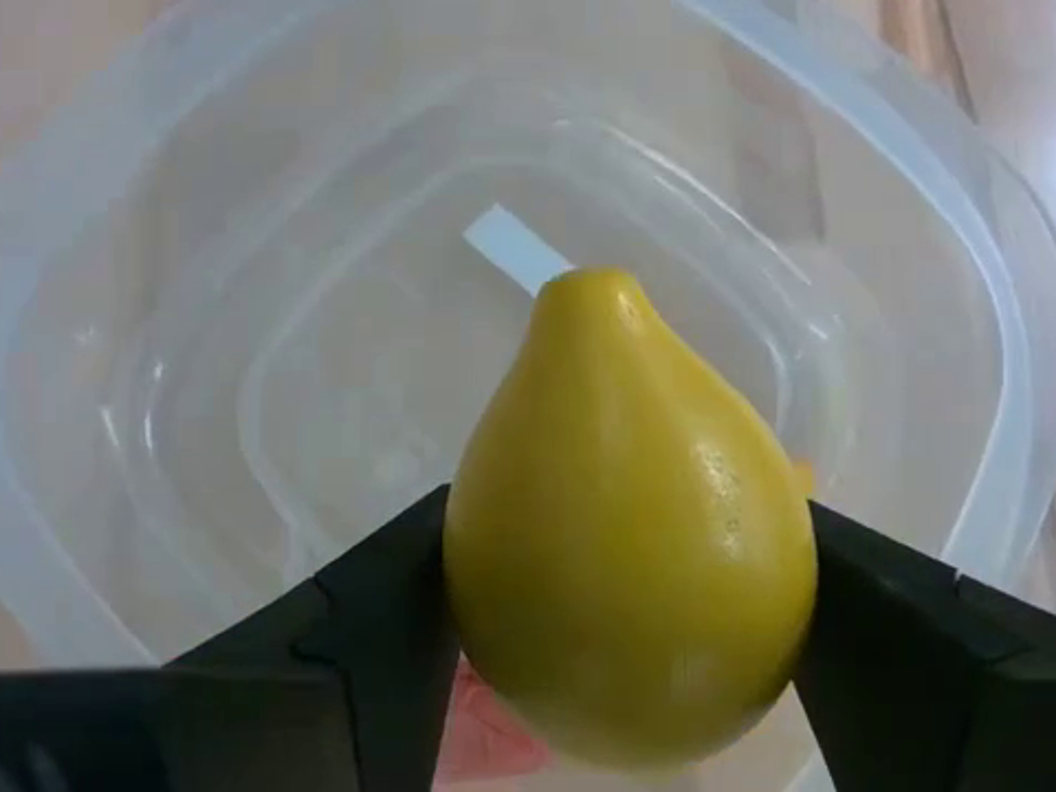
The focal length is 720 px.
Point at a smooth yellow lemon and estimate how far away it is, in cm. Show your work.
Position in the image: (632, 540)
Endpoints: (490, 404), (768, 704)
Size in pixels = sqrt((768 - 490)^2 + (704 - 404)^2) = 409 px
Real size: about 4.6 cm
Distance = focal length * real size / size in pixels = 720 * 4.6 / 409 = 8.1 cm
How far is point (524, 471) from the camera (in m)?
0.08
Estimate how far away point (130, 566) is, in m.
0.14
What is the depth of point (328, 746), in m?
0.05
